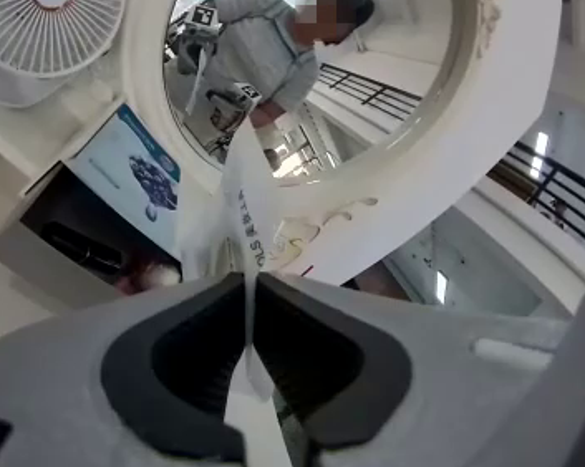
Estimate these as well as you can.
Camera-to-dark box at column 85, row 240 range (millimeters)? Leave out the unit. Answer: 174
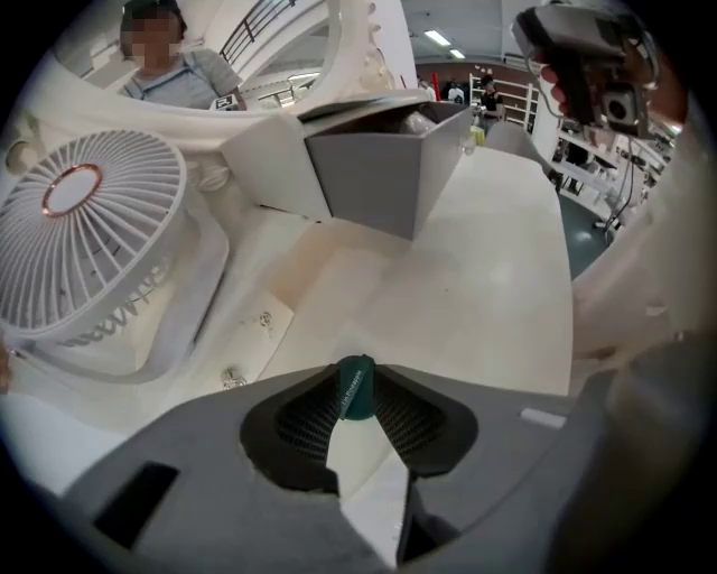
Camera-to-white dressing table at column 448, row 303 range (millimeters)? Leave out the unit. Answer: 163
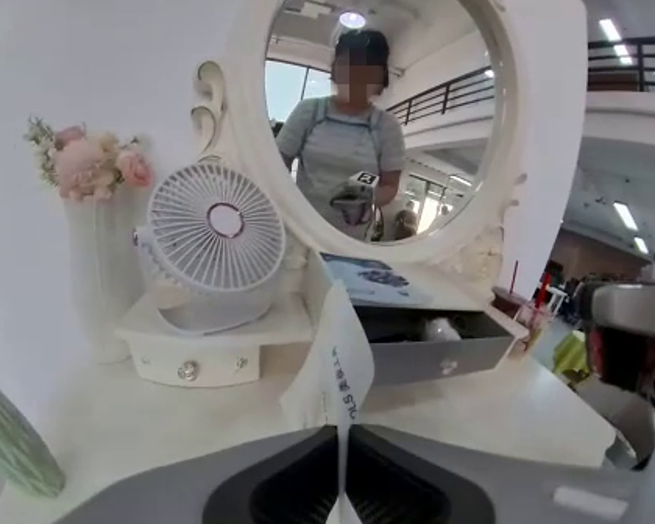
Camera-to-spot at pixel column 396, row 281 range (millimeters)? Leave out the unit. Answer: 310
